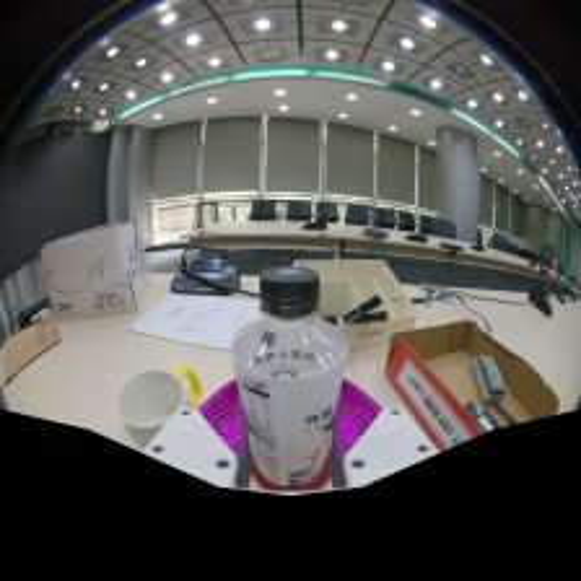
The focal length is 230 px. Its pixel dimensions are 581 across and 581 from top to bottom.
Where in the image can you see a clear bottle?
(291, 364)

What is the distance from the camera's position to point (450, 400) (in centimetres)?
18.4

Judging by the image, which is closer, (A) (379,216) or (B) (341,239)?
(B) (341,239)

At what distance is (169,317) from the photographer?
46.1 centimetres

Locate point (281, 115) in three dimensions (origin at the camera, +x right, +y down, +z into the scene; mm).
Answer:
(-230, -3818, 3872)

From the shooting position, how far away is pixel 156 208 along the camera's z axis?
4.322m

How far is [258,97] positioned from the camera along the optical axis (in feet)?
9.449

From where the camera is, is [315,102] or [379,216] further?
[379,216]

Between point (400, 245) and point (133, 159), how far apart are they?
4849 millimetres

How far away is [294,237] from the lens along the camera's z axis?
165.0cm

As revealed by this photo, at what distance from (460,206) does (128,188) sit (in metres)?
6.324

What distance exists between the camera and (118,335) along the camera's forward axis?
1.214ft

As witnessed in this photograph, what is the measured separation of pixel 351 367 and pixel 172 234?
5348 millimetres

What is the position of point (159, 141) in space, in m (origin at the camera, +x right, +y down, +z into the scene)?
(-3.063, -3.424, 3.669)

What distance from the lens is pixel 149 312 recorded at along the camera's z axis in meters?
0.470

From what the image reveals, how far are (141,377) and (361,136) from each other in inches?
233.07

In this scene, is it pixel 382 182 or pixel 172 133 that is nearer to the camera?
pixel 172 133

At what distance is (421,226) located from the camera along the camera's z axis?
509.7cm
